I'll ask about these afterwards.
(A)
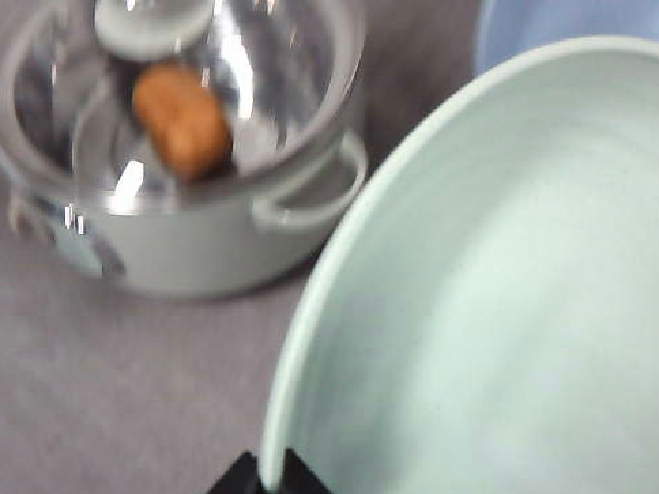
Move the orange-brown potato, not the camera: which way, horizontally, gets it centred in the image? right
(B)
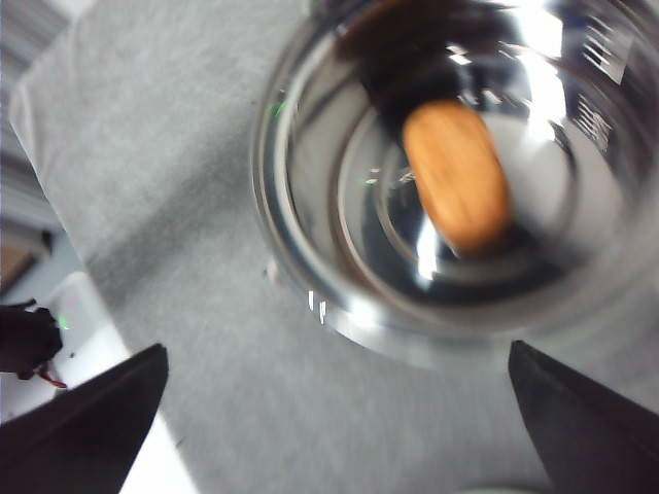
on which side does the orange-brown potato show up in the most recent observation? right
